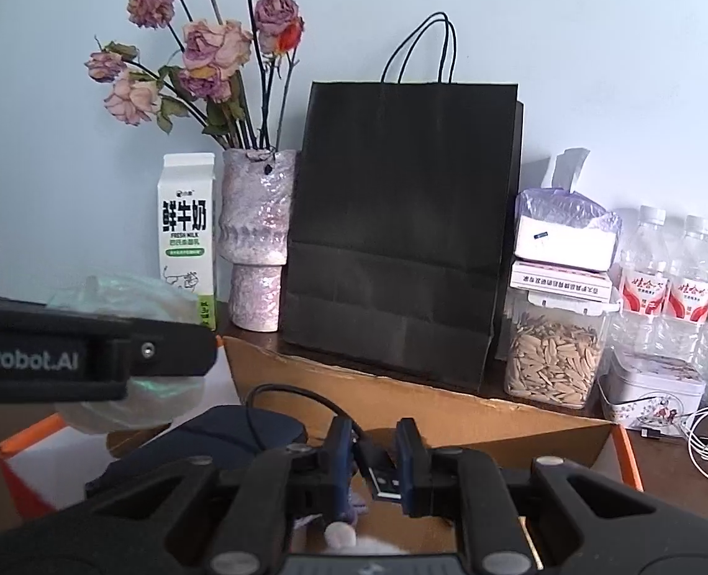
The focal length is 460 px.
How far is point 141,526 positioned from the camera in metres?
0.059

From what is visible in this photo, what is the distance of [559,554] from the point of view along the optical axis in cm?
6.3

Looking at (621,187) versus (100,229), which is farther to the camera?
(100,229)

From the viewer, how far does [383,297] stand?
523mm

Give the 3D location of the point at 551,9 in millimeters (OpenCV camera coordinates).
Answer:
(242, -356, 469)

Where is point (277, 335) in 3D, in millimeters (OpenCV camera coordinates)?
(-102, 62, 606)

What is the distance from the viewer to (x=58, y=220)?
0.982 m

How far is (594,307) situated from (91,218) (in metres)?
0.982

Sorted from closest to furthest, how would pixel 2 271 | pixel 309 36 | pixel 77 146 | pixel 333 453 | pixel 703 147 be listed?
pixel 333 453 < pixel 703 147 < pixel 309 36 < pixel 77 146 < pixel 2 271

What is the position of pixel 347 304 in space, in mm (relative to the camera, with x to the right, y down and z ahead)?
(-8, 20, 543)

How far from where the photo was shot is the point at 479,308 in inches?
18.54

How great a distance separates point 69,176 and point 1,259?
21.89 inches

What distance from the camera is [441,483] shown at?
8.8 cm

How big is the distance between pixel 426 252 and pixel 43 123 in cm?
109.5

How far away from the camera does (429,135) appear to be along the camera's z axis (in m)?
0.476

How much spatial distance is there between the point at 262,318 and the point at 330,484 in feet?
1.751

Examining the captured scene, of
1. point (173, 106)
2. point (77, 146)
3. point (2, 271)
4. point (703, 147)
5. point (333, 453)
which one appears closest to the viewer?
point (333, 453)

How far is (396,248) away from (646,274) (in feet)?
0.951

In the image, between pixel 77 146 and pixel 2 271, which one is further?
pixel 2 271

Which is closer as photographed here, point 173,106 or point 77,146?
point 173,106

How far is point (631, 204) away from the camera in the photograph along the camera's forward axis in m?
0.478

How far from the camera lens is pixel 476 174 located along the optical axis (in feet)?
1.484

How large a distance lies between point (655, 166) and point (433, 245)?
29.6 cm
